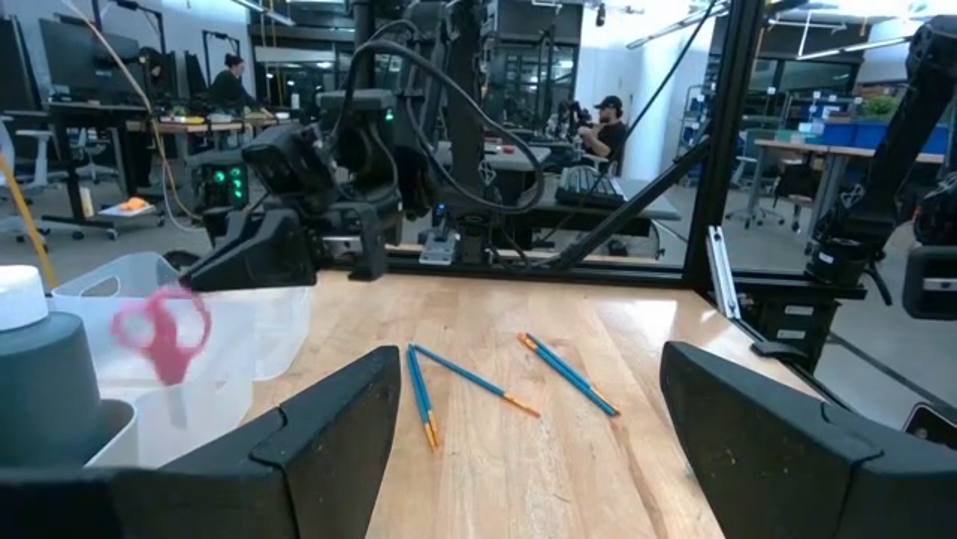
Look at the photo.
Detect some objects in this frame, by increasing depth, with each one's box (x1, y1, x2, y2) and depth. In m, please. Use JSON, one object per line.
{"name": "gray bottle", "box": [0, 267, 109, 467], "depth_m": 0.216}
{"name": "clear plastic bin", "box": [52, 253, 311, 467], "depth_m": 0.412}
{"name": "computer monitor", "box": [39, 19, 142, 102], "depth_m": 3.567}
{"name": "blue storage bin", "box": [819, 123, 858, 147], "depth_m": 3.617}
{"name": "office chair", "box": [70, 129, 120, 184], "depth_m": 3.905}
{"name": "office chair", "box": [772, 160, 821, 234], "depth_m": 4.602}
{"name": "computer monitor", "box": [185, 52, 208, 97], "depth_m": 4.777}

